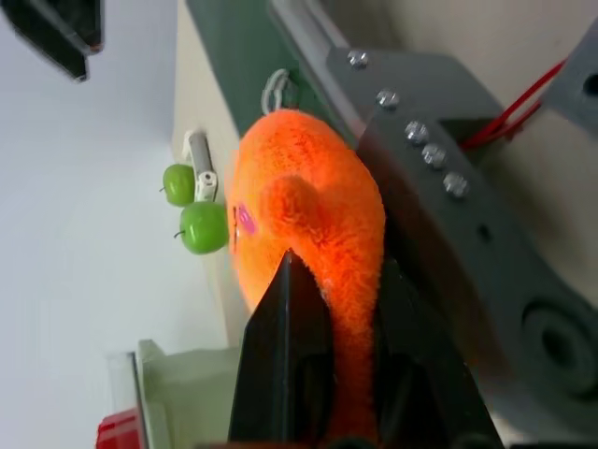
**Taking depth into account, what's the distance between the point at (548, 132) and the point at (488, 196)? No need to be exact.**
47mm

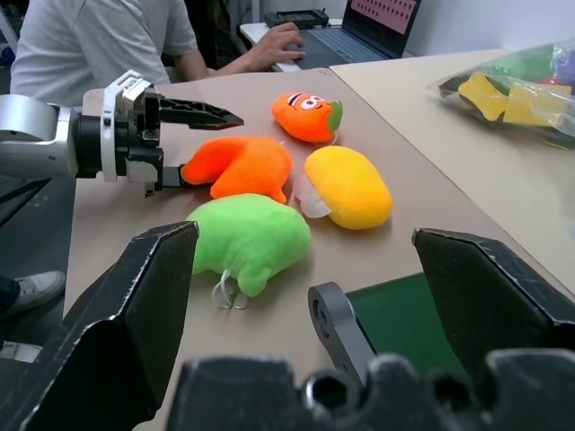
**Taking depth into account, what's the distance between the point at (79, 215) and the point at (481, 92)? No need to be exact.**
506mm

